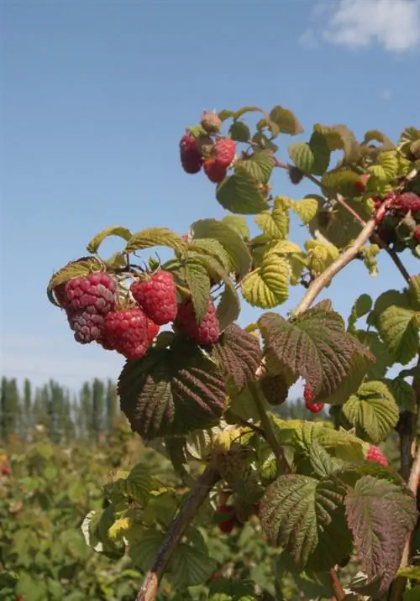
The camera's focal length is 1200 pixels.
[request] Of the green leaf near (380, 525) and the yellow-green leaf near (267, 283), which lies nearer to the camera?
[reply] The green leaf
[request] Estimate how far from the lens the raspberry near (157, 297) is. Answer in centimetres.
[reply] 55.6 cm
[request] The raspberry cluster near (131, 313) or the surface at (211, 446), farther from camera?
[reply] The surface at (211, 446)
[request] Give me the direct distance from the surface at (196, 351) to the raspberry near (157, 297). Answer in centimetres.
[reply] 5.8 cm
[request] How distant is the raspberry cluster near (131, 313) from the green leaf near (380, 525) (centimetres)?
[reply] 16.9 cm
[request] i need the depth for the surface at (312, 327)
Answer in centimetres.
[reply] 64.1 cm
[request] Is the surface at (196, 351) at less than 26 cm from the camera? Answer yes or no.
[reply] No
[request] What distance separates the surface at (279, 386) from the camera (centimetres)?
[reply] 67.3 cm
